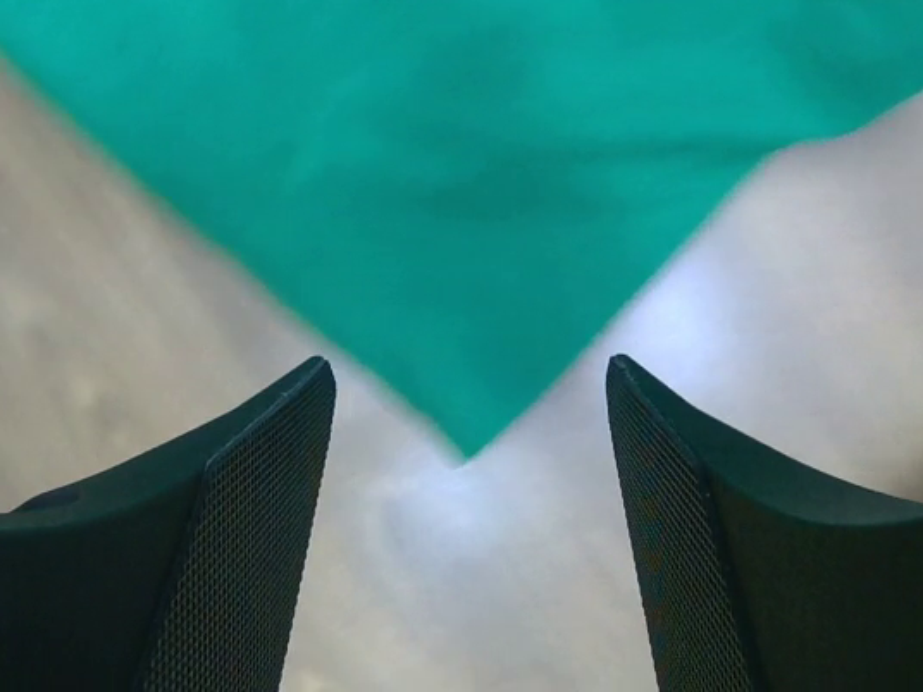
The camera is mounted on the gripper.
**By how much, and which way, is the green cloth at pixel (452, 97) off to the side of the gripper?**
0.6 centimetres to the left.

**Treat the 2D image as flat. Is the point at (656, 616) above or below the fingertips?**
Below.

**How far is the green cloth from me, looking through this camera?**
21.3 centimetres.

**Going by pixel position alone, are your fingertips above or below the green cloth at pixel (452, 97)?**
Below.

